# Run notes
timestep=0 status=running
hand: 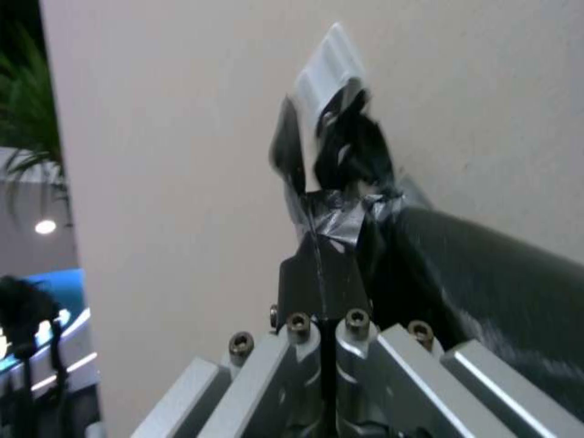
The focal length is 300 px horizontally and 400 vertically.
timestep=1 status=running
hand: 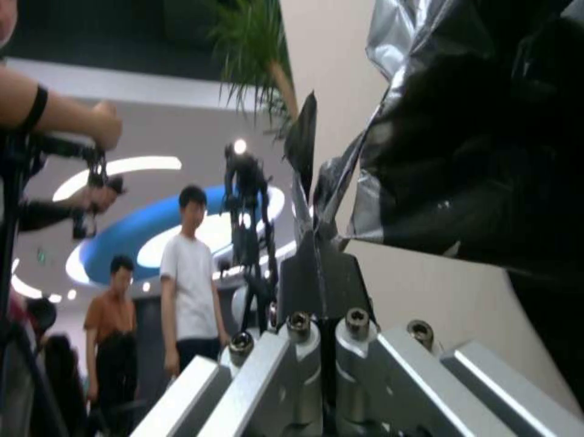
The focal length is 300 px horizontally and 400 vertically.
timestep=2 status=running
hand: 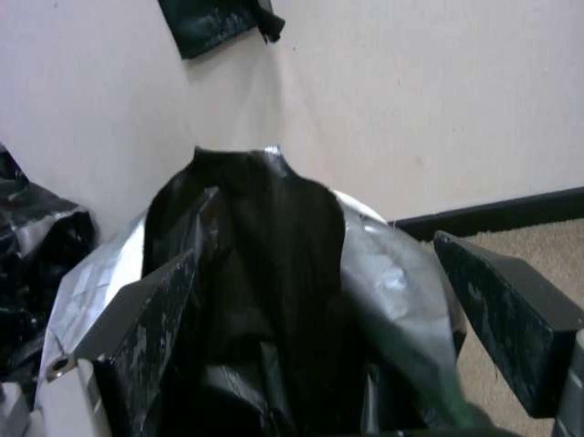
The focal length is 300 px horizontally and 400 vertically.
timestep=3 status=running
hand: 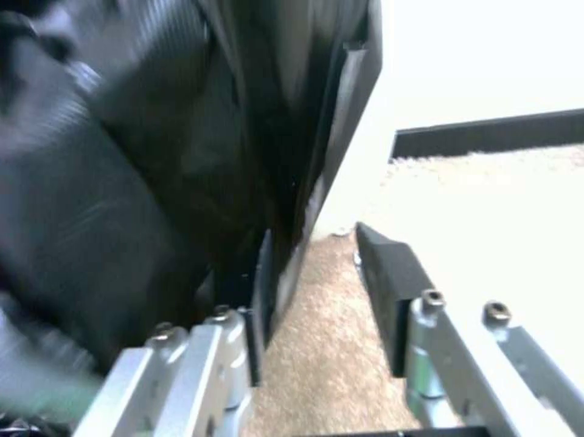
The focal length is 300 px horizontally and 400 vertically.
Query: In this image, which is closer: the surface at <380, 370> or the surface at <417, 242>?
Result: That would be the surface at <380, 370>.
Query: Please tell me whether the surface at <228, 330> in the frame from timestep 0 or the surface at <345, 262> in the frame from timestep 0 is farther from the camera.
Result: The surface at <228, 330> in the frame from timestep 0 is further away.
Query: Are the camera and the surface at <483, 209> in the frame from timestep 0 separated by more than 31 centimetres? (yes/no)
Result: no
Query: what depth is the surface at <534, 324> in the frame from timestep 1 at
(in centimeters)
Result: I'd estimate 24.9 centimetres.
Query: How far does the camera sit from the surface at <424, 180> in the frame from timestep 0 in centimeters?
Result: 15.3 centimetres from the camera.
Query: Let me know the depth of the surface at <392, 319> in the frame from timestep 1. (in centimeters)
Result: Around 43.3 centimetres.
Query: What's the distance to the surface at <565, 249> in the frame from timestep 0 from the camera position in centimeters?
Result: About 11.6 centimetres.
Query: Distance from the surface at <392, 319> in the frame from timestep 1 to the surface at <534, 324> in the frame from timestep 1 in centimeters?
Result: Roughly 19.8 centimetres in a straight line.
